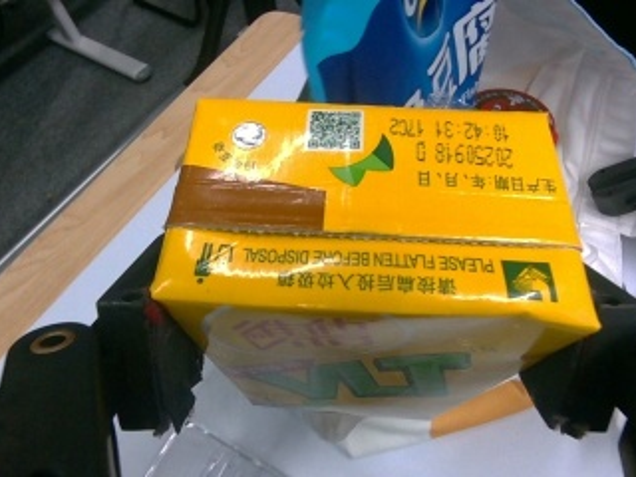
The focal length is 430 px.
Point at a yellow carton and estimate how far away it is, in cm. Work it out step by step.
Position in the image: (370, 281)
Opposite edges: (163, 251), (582, 270)
Span in pixels = sqrt((582 - 163)**2 + (270 - 251)**2) = 419 px
True span ~ 6.7 cm
Distance = focal length * true span / span in pixels = 430 * 6.7 / 419 = 6.9 cm
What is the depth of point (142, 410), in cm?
7.5
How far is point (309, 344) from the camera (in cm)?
8.0
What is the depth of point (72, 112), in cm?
140.1
